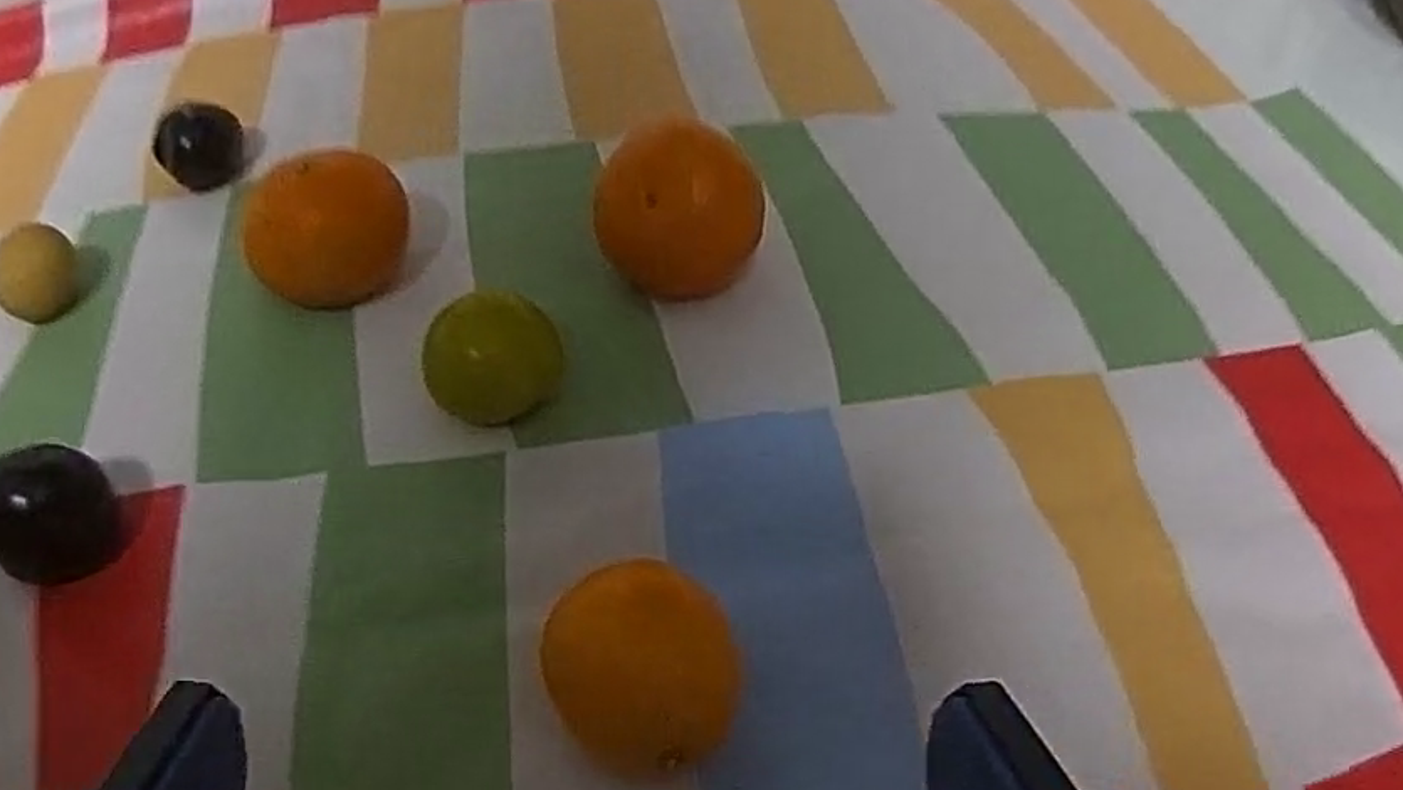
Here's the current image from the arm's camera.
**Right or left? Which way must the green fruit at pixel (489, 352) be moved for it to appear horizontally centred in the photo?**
Right.

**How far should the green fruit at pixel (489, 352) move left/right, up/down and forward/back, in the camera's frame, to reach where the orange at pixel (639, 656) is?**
Right by 2.8 centimetres, down by 4.9 centimetres, back by 5.5 centimetres.

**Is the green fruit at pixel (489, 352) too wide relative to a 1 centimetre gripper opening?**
Yes.

